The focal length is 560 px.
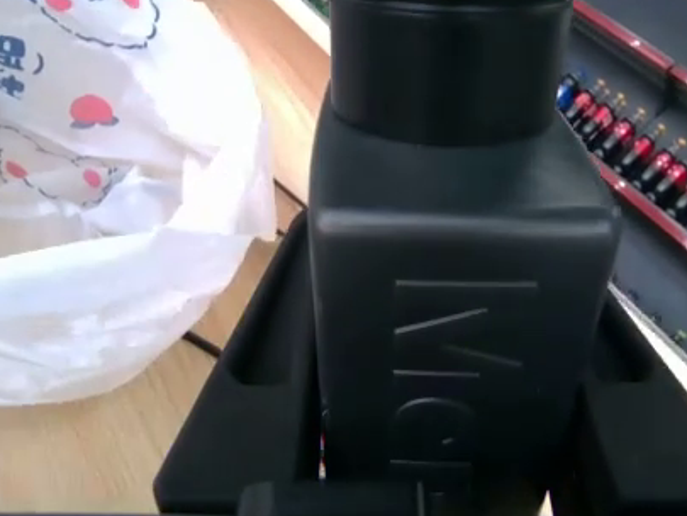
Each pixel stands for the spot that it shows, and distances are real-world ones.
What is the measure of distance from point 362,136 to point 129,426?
0.218 metres

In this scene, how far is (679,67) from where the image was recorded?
5.888ft

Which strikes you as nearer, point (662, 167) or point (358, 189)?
point (358, 189)

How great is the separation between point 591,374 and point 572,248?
0.094 ft

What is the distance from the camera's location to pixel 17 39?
1.116 feet

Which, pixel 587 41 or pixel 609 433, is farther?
pixel 587 41

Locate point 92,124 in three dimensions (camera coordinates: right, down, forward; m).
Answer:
(-0.166, -0.089, 0.381)

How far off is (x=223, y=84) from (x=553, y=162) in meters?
0.280

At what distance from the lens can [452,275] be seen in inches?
2.51

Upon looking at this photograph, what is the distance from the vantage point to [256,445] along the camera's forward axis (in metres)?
0.072

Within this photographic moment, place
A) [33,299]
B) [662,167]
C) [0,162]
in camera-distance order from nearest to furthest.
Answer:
1. [33,299]
2. [0,162]
3. [662,167]

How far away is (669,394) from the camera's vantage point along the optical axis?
0.251 feet

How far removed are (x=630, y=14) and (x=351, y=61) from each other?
2414 millimetres

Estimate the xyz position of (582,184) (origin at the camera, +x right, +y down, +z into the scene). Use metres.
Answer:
(0.028, -0.009, 0.063)

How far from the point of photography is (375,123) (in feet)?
0.229

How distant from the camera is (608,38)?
1976mm

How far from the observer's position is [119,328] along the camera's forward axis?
202mm
